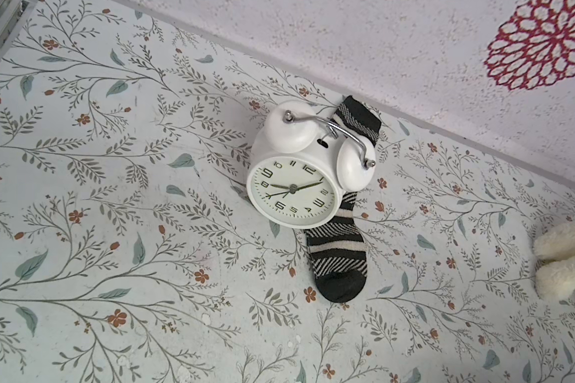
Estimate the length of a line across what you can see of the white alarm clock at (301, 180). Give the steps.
True size ≈ 12.2 cm
Opposite edges: (279, 223), (333, 121)
Size in pixels = √((333 - 279)² + (223 - 121)²) = 115 px
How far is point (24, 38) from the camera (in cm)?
38.8
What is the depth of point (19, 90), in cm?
36.2
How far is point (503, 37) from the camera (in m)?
0.468
